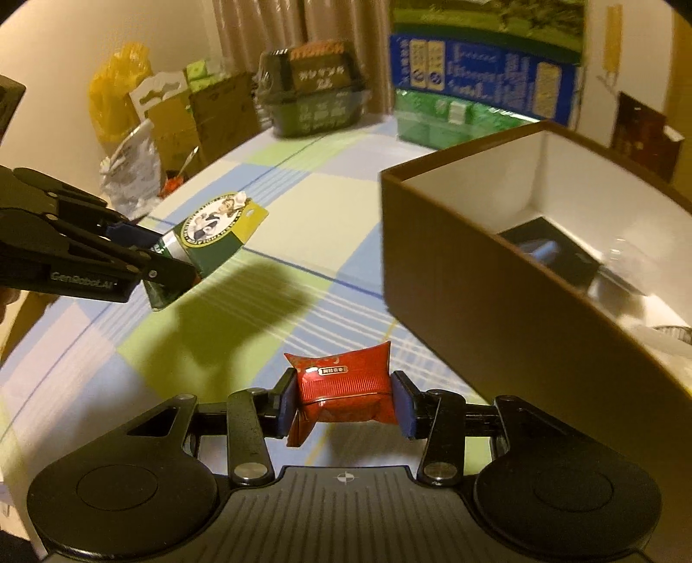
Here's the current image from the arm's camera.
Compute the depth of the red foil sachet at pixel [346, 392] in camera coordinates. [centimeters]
11.4 centimetres.
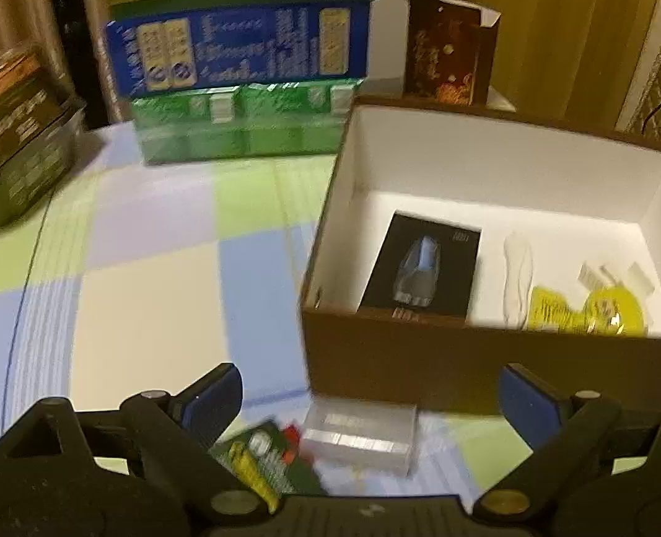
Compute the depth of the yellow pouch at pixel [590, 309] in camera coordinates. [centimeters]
35.0 centimetres.
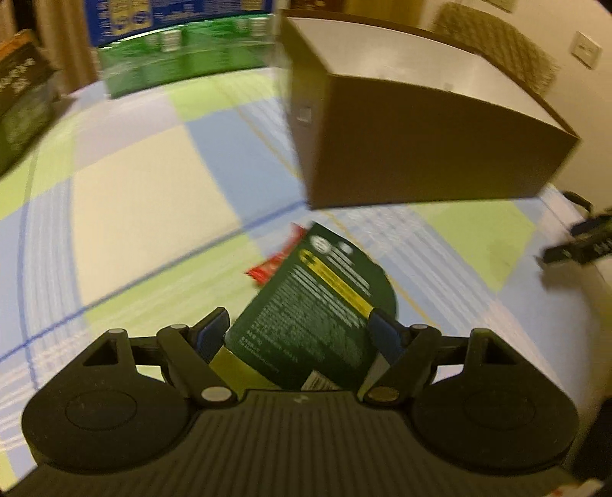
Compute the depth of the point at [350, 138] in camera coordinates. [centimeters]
18.2 centimetres.
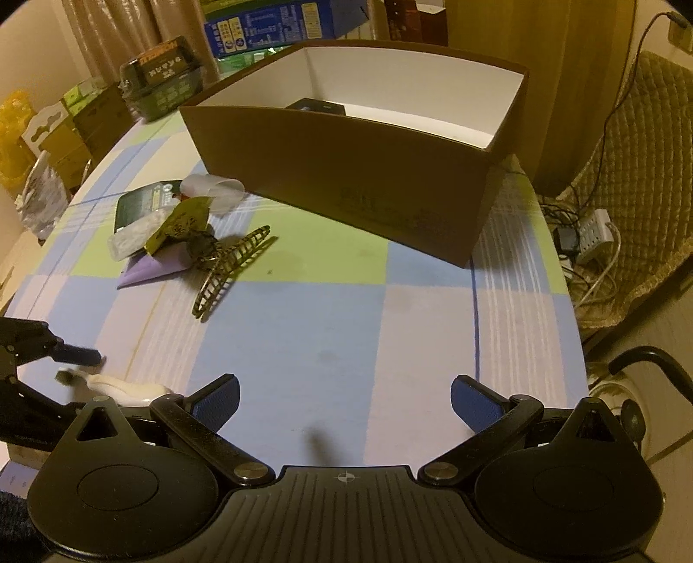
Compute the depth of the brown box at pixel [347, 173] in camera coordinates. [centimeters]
25.2 centimetres.
